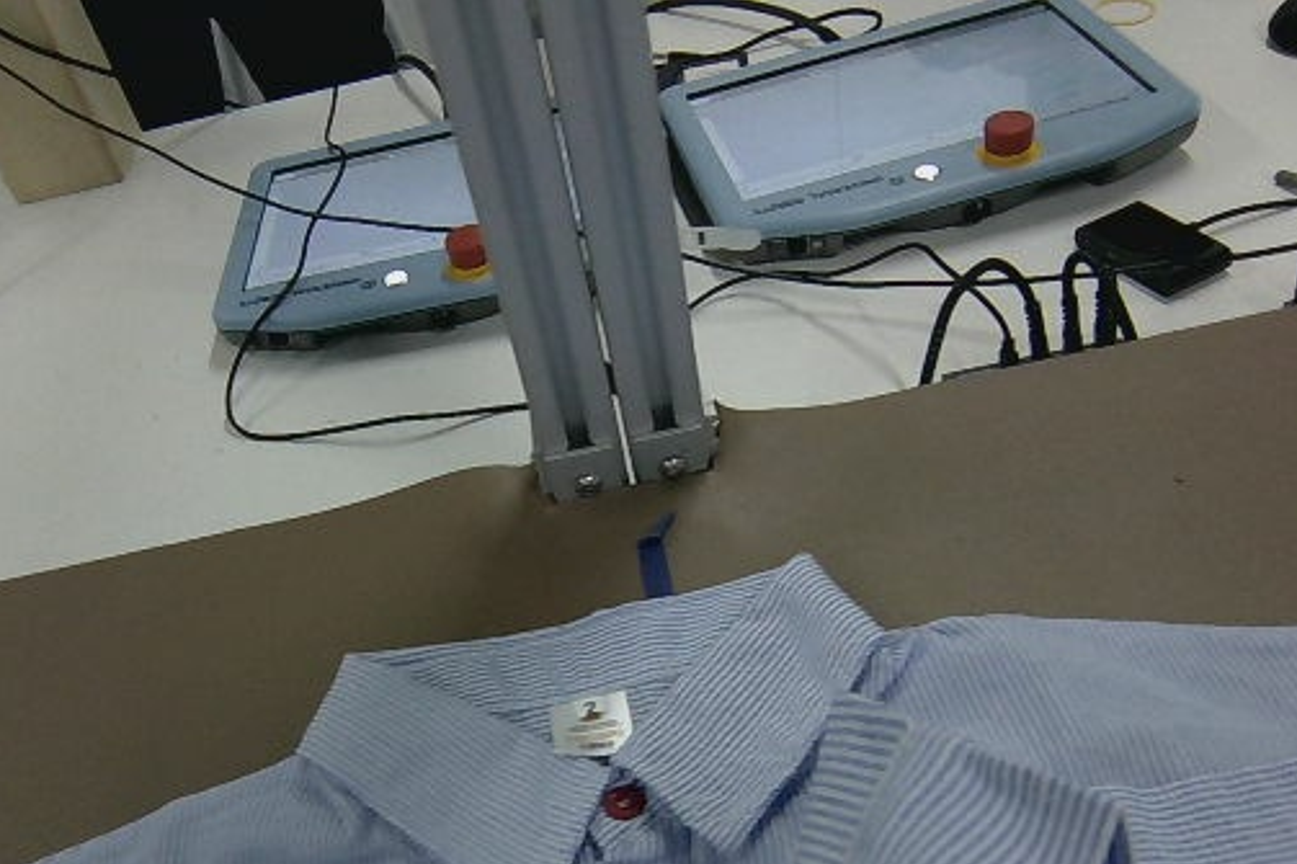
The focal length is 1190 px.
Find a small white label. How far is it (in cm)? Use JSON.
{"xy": [586, 726], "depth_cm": 38.4}
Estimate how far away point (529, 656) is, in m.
0.410
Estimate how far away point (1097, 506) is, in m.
0.411
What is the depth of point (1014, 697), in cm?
36.3
